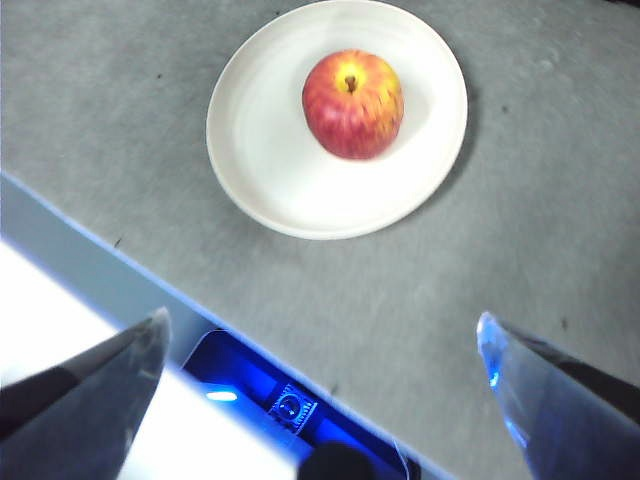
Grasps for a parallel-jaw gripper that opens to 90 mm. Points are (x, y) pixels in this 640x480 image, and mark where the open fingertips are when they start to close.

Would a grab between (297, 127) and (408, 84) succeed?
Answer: Yes

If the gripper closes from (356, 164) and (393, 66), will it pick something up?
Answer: Yes

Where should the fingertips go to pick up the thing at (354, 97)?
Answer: [[294, 128], [416, 90]]

